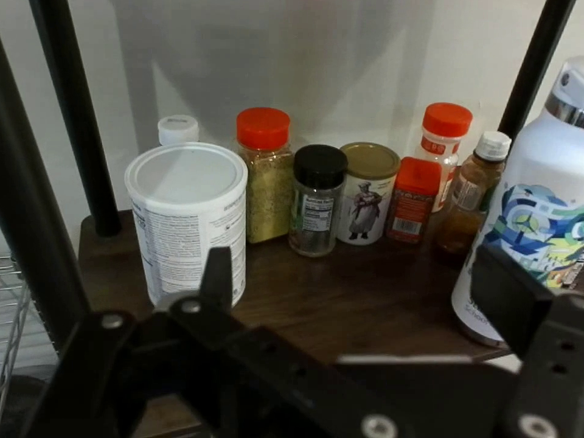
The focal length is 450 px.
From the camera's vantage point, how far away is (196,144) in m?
0.412

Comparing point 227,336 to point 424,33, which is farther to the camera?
point 424,33

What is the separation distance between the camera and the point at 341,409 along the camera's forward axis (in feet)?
0.240

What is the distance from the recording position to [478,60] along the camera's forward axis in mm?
705

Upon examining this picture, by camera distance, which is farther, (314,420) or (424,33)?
(424,33)

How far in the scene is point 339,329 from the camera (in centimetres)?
43.8

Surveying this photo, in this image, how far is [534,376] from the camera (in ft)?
0.277

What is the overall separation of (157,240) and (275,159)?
156 mm

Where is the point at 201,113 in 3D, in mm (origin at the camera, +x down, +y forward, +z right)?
(-149, 624, -128)

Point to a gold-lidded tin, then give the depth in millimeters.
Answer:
(367, 204), 491 millimeters

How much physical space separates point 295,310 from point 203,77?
0.340 metres

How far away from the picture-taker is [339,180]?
17.77 inches

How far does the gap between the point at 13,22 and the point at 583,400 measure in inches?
23.77

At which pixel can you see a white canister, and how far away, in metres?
(184, 243), 0.362 metres

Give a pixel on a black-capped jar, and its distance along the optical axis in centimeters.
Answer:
(316,210), 46.6 centimeters

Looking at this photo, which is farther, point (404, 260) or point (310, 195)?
point (404, 260)

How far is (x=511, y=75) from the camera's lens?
0.741 meters

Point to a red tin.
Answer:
[412,204]

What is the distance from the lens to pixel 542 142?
12.67 inches

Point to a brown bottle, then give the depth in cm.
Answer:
[466, 194], 48.1 cm

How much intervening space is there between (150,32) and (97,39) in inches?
2.50

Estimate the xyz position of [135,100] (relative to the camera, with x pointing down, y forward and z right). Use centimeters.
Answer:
(-15.9, 58.7, -20.9)

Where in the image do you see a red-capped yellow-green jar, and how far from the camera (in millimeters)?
(269, 188), 476 millimeters
